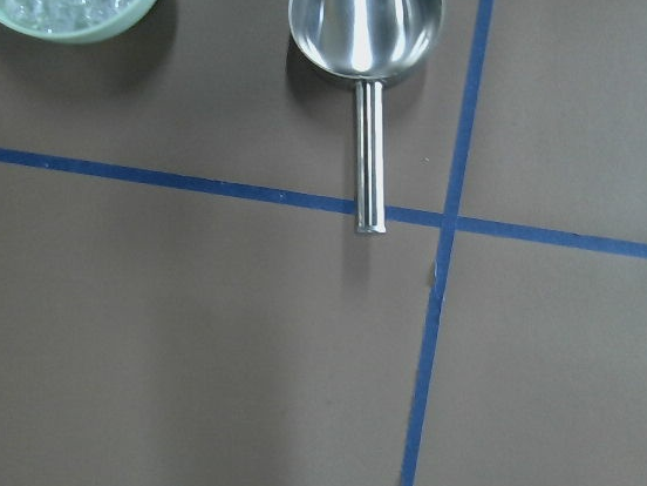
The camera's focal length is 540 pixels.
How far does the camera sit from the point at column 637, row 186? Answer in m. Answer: 0.379 m
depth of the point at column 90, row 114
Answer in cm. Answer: 38.0 cm
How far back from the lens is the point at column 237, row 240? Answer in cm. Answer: 37.9 cm
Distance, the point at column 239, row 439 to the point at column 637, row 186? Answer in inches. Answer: 12.9 in
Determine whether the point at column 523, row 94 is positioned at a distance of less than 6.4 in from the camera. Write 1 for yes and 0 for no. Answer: 0
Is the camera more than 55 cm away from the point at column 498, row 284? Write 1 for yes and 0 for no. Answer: 0
